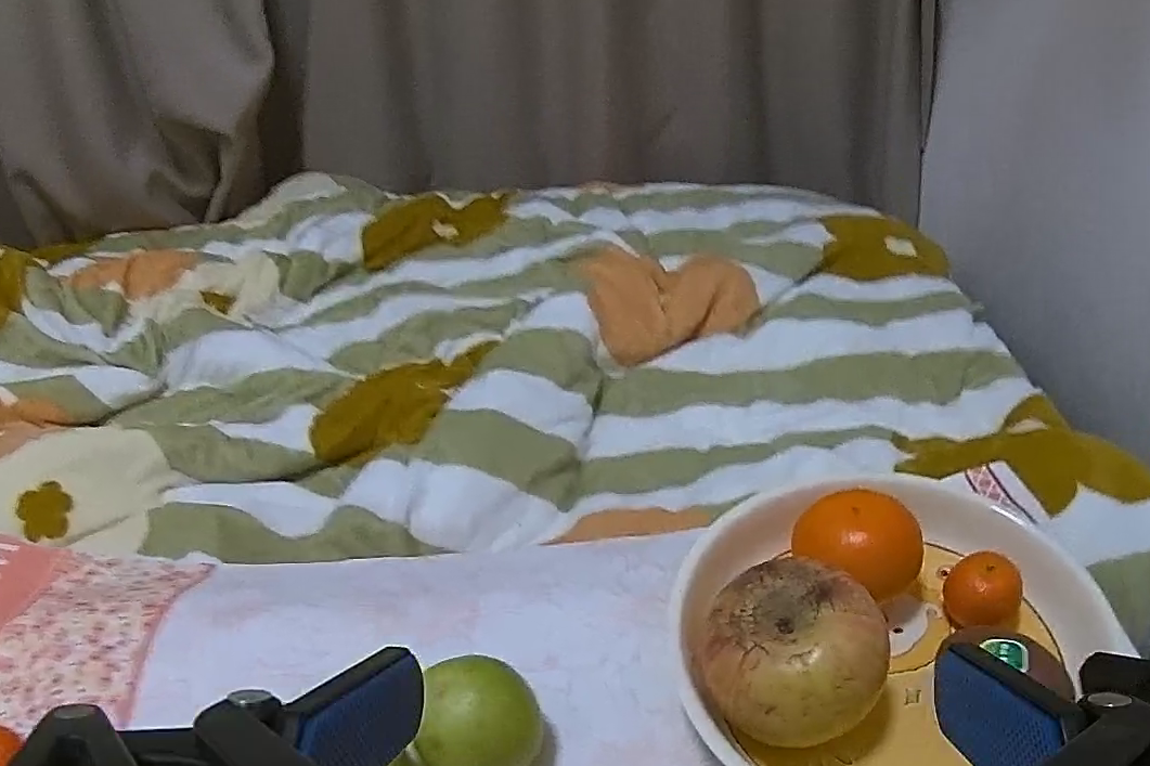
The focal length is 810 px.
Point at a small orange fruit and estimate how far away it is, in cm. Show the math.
Location: (862, 534)
Opposite edges: (810, 507), (920, 569)
Size in pixels = sqrt((920 - 810)^2 + (569 - 507)^2) = 126 px
Physical size ≈ 5.7 cm
Depth = focal length * physical size / size in pixels = 810 * 5.7 / 126 = 36.6 cm
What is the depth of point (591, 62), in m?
1.244
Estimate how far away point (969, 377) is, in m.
0.845
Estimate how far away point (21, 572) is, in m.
0.370
